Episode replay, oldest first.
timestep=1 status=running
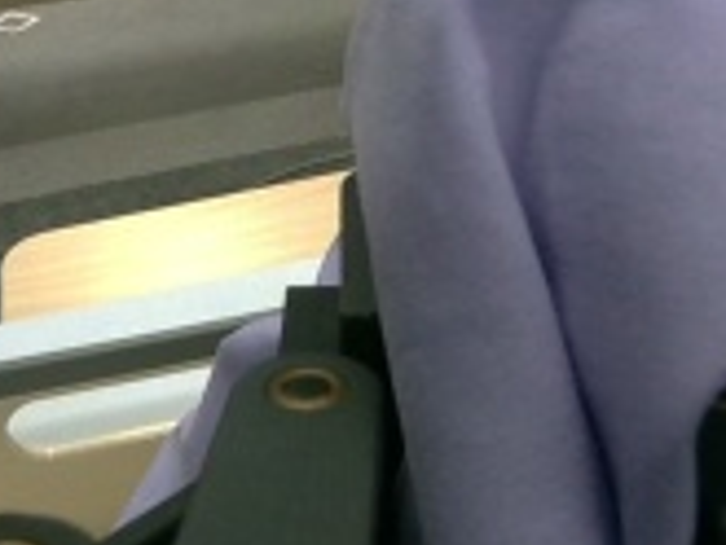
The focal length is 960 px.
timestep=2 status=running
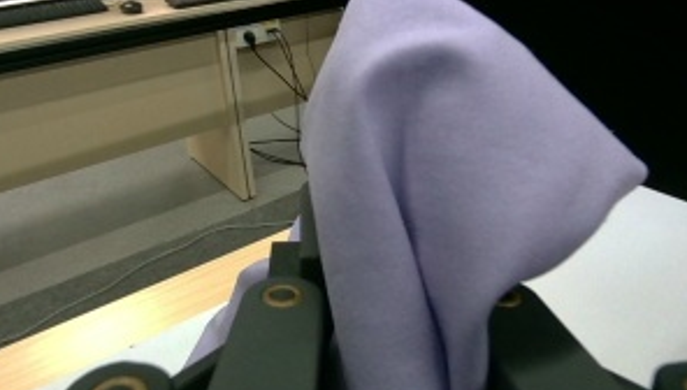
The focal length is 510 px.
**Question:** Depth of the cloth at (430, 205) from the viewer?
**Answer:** About 69 mm

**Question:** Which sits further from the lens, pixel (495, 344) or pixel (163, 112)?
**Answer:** Pixel (163, 112)

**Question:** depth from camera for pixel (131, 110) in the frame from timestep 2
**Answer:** About 1582 mm

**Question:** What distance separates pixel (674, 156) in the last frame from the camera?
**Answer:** About 1082 mm

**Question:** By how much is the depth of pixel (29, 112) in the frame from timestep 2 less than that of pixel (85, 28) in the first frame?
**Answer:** 884 mm

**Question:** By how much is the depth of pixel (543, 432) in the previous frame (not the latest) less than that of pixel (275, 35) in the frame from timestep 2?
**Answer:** 1660 mm

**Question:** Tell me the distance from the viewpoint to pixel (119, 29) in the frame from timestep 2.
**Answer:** About 1056 mm

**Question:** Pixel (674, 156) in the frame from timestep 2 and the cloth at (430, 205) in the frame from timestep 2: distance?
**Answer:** About 1222 mm

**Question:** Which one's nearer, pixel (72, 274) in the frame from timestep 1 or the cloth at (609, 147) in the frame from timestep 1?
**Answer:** The cloth at (609, 147) in the frame from timestep 1

